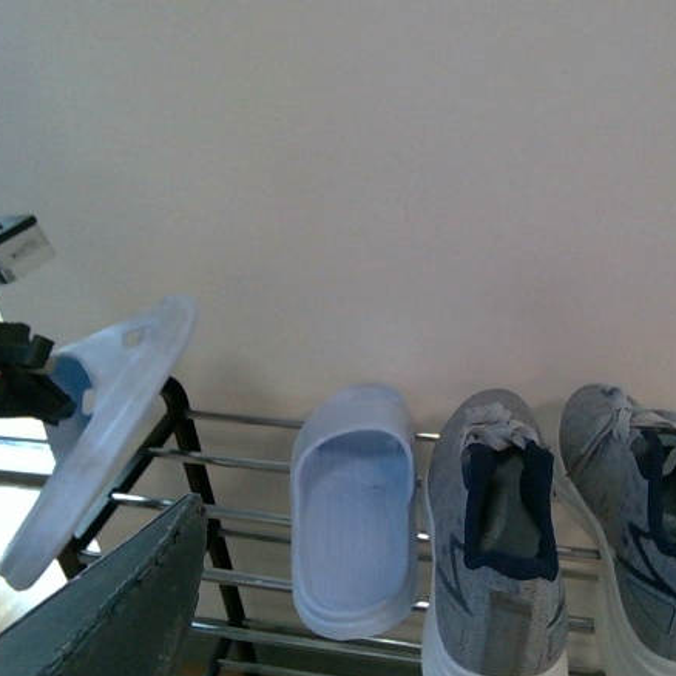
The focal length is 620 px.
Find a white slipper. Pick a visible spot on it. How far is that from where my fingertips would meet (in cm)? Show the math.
Where the fingertips would meet: pixel (459, 516), depth ≈ 10.0 cm
White slipper: pixel (354, 551), depth ≈ 38.8 cm
Forward = object depth - fingertip depth = 38.8 - 10.0 = 28.8 cm
Right of the fingertips ≈ -4.4 cm
Down from the fingertips ≈ 8.7 cm
Distance = √(forward² + right² + down²) = √(28.8² + (-4.4)² + 8.7²) = 30.4 cm
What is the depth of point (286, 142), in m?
0.45
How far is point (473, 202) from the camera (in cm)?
45.6
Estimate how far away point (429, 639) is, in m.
0.31
